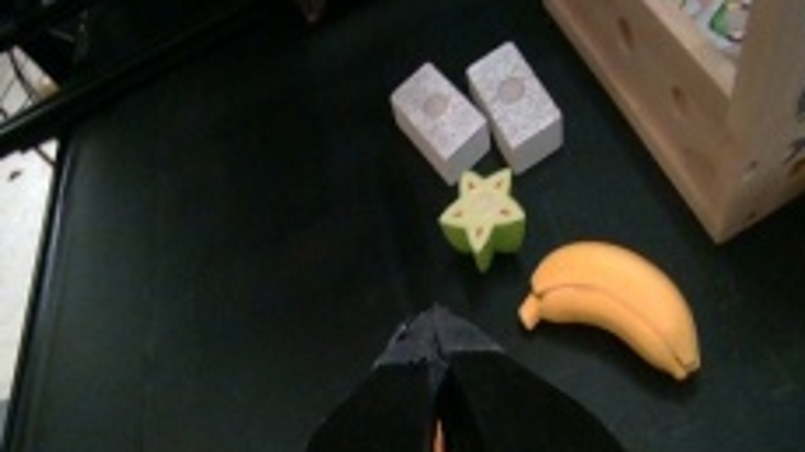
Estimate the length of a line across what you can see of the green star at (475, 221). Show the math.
Real size ≈ 4.9 cm
Edge pixels: (439, 225), (522, 217)
Apparent size = √((522 − 439)² + (225 − 217)²) = 83 px
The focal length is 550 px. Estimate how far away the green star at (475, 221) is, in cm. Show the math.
Distance = focal length × real size / apparent size = 550 × 4.9 / 83 = 32.5 cm
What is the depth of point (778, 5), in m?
0.215
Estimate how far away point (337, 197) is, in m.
0.402
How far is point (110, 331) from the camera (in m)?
0.407
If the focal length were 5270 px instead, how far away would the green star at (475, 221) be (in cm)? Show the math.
Distance = focal length × real size / apparent size = 5270 × 4.9 / 83 = 311.1 cm
